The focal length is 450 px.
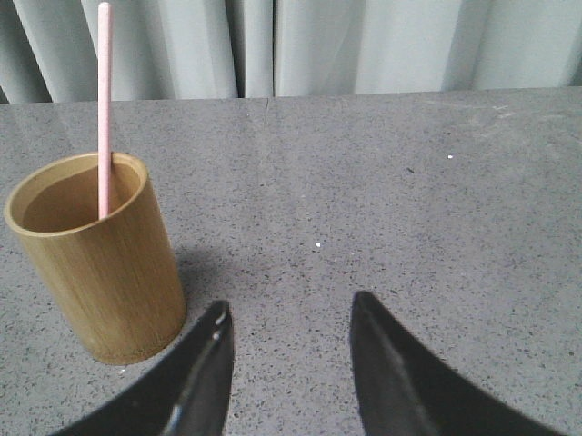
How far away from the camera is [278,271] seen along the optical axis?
384mm

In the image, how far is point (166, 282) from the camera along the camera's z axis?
1.001ft

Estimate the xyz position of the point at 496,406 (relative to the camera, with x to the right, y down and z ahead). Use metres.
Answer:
(0.030, 0.029, 0.066)

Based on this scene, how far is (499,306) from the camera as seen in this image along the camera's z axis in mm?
347

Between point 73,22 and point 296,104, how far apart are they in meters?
0.326

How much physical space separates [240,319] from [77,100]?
49.6cm

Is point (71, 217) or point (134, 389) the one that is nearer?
point (134, 389)

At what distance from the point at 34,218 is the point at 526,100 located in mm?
593

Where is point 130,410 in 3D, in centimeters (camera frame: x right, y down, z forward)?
(-2.4, 3.0, 6.7)

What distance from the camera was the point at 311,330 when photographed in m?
0.337

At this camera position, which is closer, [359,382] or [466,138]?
[359,382]

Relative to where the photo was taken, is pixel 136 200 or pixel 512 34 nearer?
pixel 136 200

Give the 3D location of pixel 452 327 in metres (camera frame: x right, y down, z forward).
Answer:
(0.122, 0.089, 0.335)

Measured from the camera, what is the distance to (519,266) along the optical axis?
0.378 meters

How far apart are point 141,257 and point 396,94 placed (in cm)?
47.1

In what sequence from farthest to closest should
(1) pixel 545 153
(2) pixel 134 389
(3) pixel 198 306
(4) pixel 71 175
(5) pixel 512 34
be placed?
(5) pixel 512 34 → (1) pixel 545 153 → (3) pixel 198 306 → (4) pixel 71 175 → (2) pixel 134 389

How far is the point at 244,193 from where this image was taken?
18.54 inches

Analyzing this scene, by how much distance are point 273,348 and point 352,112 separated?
367 millimetres

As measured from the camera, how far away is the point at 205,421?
79mm

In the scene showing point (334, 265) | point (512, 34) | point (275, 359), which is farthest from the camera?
point (512, 34)

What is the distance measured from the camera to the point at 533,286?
0.361 m

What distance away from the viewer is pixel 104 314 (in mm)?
280

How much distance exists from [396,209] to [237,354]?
21.3 centimetres
